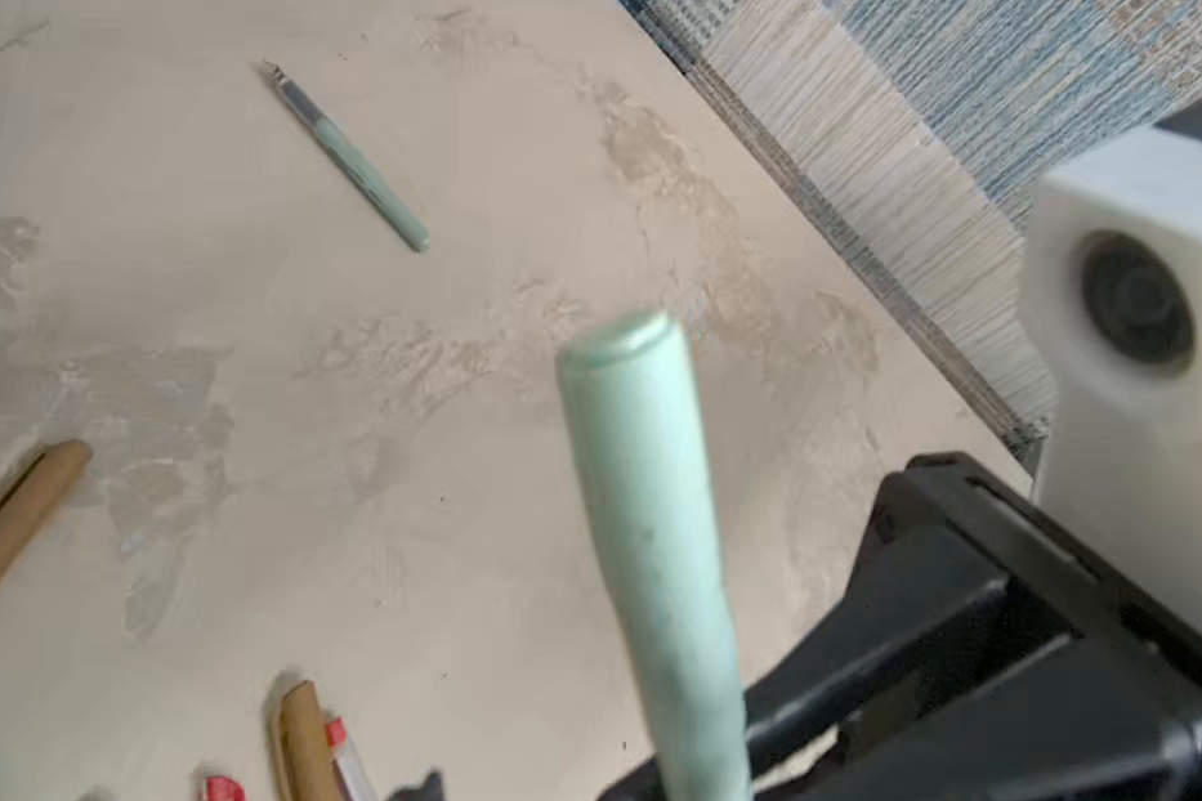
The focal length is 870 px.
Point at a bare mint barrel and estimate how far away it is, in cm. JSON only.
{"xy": [348, 156], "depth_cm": 46.5}
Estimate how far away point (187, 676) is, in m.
0.316
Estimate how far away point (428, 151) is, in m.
0.509
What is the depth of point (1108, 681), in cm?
13.3
